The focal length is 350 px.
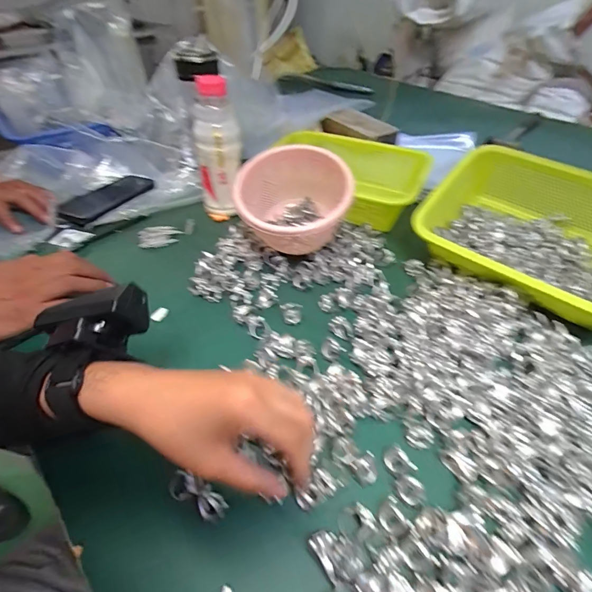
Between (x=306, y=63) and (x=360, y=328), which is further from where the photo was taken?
(x=306, y=63)

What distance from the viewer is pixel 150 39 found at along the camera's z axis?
5.816 ft

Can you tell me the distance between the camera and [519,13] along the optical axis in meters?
1.546

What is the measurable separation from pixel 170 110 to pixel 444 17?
137.4cm

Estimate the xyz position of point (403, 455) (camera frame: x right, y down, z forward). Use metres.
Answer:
(0.089, 0.132, 0.290)

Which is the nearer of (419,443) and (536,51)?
(419,443)

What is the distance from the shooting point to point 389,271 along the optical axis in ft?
1.645

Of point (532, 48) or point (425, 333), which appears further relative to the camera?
point (532, 48)

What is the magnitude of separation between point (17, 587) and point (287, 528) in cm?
26.8

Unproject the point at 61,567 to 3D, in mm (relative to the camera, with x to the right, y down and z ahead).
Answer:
(-224, 259, 332)

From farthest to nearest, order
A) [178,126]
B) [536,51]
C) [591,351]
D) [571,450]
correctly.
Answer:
[536,51] > [178,126] > [591,351] > [571,450]

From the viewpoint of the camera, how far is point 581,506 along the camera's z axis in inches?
10.47

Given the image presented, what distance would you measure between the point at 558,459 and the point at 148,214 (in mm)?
616

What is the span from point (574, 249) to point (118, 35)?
907mm

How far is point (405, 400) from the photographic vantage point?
0.330 m

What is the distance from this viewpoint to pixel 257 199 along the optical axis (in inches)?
19.59

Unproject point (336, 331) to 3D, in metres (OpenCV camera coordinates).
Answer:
(0.048, 0.041, 0.406)

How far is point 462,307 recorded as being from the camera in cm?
40.0

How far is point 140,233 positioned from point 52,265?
0.143 meters

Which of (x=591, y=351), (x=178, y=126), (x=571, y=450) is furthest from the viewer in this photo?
(x=178, y=126)

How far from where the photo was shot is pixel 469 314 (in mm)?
390

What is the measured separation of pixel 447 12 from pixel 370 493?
178.4cm

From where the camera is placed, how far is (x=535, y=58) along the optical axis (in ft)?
4.667
